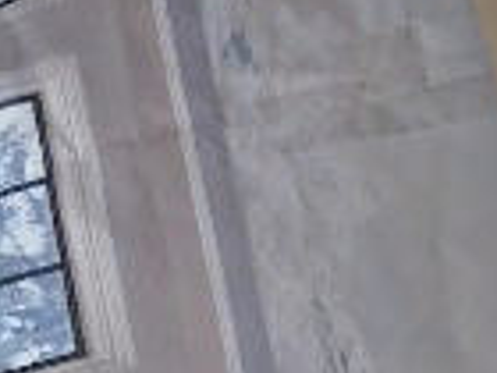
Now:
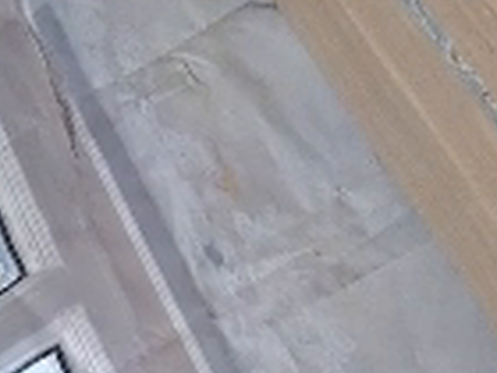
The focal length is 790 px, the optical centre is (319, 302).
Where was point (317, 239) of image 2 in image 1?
[366, 70]
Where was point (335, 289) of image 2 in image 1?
[371, 135]
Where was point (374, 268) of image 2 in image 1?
[423, 125]
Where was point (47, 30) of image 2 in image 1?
out of view
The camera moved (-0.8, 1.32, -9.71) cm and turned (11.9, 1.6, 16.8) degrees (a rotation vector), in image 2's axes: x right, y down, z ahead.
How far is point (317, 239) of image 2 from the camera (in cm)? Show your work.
Same point in image 1: (366, 70)
Lens distortion: small, but non-square pixels can throw off triangulation
Depth by eye: about 64.9 cm
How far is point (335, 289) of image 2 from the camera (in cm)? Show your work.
Same point in image 1: (371, 135)
Lens distortion: small, but non-square pixels can throw off triangulation
Depth by eye: about 63.4 cm
